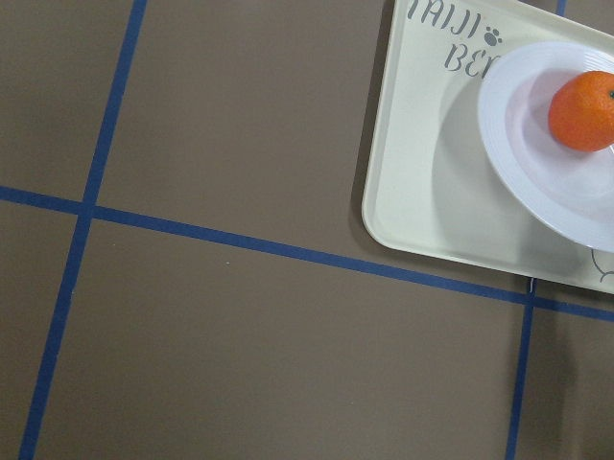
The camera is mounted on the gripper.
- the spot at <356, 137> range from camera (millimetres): 395
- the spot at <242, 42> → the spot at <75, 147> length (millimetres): 161
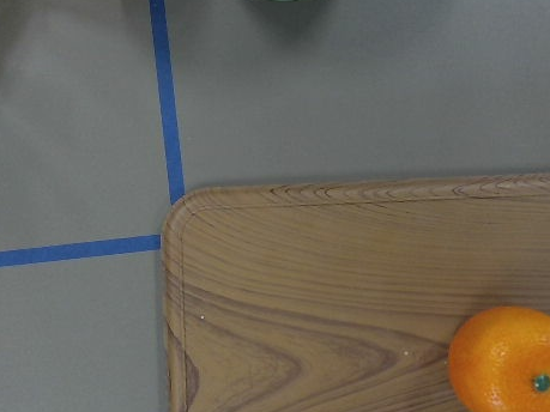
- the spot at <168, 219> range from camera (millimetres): 356
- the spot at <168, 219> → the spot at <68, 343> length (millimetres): 102
